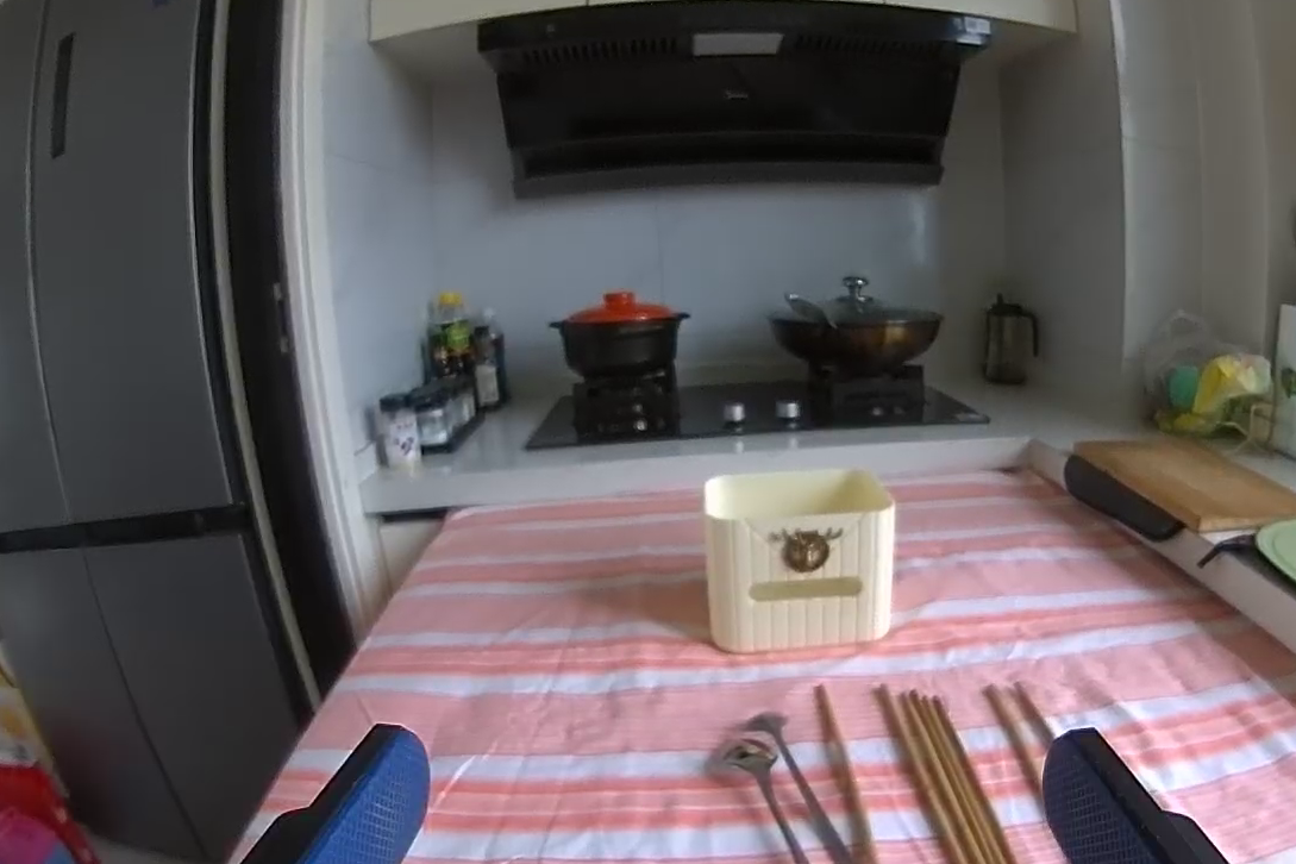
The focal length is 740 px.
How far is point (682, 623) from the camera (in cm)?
68.8
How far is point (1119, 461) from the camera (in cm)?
87.3
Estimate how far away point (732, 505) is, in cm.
71.0
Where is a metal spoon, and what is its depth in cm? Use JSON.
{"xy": [753, 758], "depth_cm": 49.6}
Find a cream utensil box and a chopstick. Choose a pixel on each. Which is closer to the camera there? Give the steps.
Cream utensil box: pixel (800, 549), depth ~ 60.6 cm
Chopstick: pixel (833, 737), depth ~ 51.8 cm
Compare the depths: 51.8 < 60.6
Closer: chopstick
